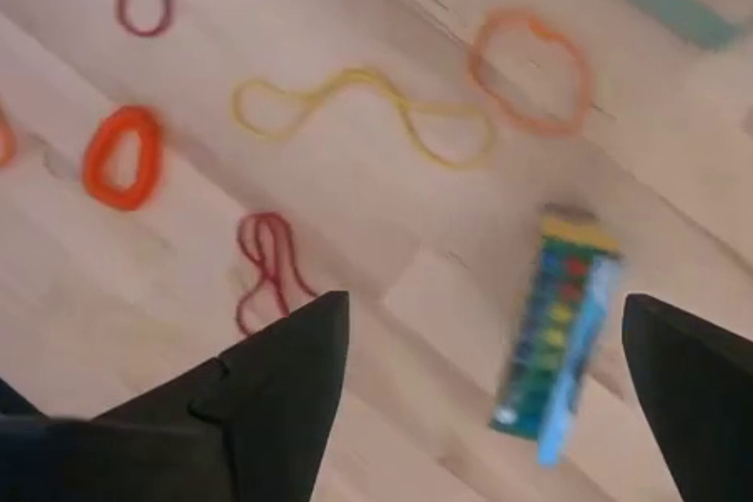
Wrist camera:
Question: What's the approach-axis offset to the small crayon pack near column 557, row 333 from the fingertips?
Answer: roughly 6.3 cm

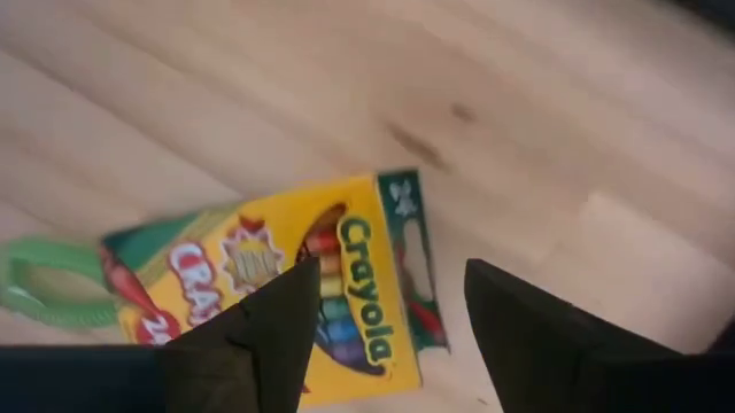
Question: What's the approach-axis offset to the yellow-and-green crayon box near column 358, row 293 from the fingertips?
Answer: roughly 1.4 cm

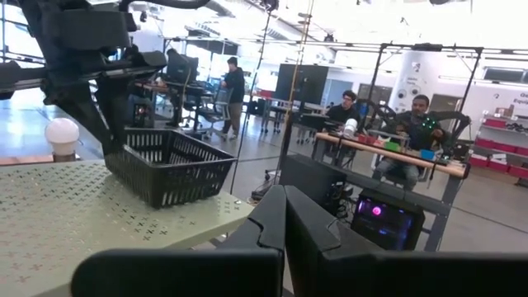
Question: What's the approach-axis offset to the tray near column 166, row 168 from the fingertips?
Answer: roughly 13.0 cm

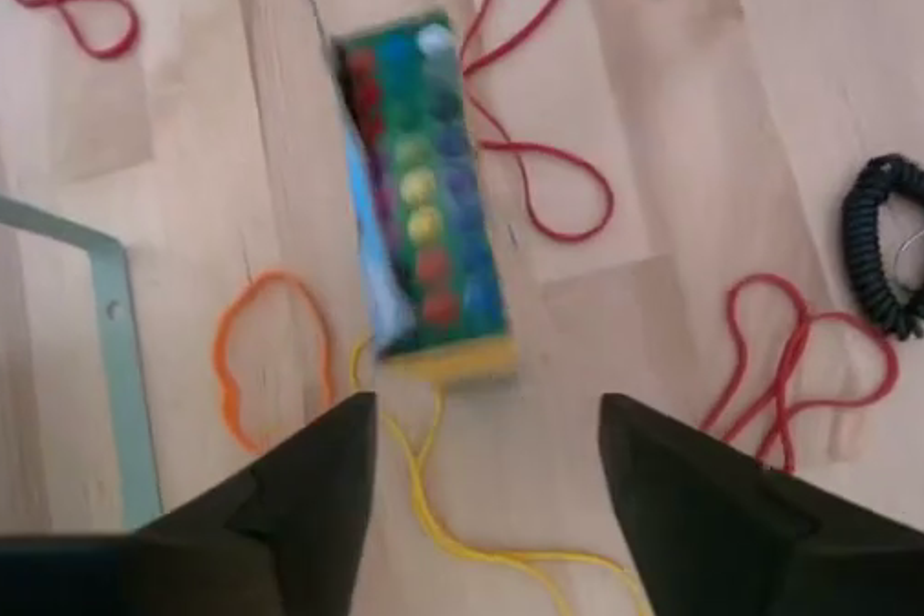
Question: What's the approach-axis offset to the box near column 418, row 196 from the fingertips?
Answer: roughly 2.8 cm

